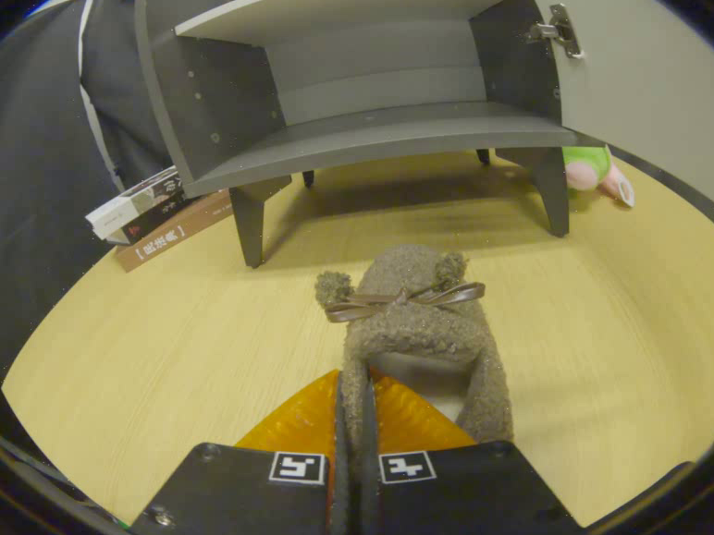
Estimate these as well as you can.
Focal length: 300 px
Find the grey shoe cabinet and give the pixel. (360, 57)
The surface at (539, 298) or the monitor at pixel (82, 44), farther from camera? Monitor not found
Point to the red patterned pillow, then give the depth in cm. Not in this picture
